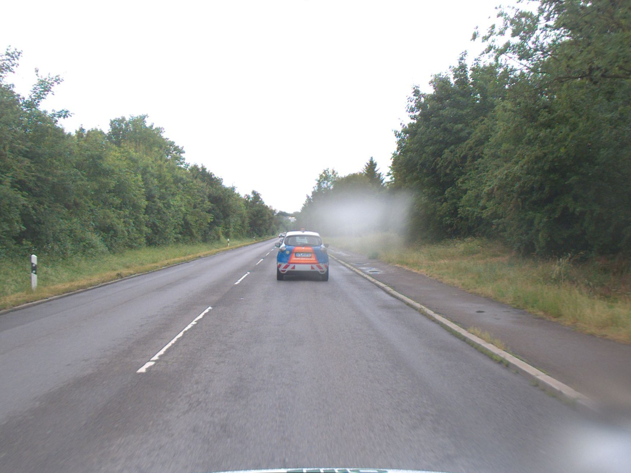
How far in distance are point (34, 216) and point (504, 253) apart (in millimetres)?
19012

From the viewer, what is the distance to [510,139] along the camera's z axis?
83.5 feet

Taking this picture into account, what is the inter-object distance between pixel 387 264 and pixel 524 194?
308 inches

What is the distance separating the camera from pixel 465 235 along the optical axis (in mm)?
33123

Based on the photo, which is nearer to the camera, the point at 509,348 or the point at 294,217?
the point at 509,348

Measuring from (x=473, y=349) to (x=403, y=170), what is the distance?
28.8m

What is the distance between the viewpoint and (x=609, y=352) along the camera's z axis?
26.3 ft

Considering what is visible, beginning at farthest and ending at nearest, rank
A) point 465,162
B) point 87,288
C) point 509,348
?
1. point 465,162
2. point 87,288
3. point 509,348

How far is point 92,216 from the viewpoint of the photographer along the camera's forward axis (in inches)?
1335

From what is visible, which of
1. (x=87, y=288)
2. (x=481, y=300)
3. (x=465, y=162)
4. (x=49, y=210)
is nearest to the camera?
(x=481, y=300)

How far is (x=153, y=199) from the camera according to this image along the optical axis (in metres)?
49.0

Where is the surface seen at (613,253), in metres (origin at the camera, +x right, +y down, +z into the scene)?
(9.44, 0.50, 20.36)

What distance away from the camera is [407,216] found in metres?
36.0

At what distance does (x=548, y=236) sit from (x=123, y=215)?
1055 inches

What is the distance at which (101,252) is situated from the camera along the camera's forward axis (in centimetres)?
3218

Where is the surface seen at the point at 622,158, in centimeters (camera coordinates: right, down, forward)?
(898, -218, 1881)

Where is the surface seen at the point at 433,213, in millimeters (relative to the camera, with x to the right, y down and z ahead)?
(6485, -1190, 35253)

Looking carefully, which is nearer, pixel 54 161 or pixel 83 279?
pixel 83 279

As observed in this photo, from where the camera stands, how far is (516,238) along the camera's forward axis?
22421 millimetres

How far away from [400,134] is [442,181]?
4.29 m

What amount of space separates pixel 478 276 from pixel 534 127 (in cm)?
538

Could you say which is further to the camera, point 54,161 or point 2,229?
point 54,161

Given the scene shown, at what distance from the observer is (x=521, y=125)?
21592 mm
